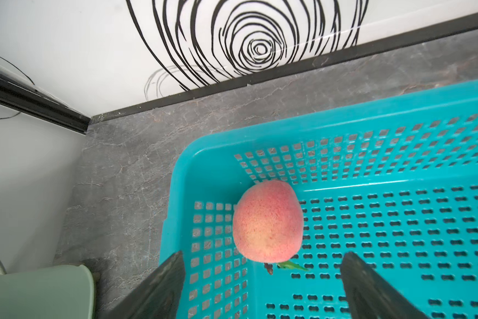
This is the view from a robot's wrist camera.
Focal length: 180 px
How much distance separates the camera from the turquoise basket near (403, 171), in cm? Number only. 18.7
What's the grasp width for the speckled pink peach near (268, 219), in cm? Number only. 6.3
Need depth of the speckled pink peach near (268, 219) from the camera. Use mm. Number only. 153
